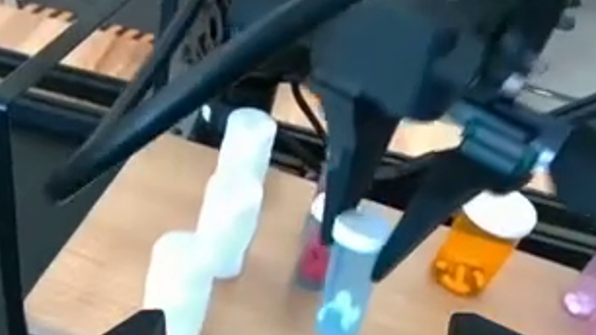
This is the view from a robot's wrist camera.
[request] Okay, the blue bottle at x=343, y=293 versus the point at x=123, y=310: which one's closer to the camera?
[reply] The blue bottle at x=343, y=293.
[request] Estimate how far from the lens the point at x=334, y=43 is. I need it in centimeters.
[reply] 21.1 cm.
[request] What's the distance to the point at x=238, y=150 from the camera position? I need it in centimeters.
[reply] 38.6 cm.
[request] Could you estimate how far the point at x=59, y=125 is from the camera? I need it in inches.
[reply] 20.1 in.
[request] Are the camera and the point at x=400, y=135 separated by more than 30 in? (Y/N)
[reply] N.
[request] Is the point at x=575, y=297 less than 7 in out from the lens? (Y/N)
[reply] N.
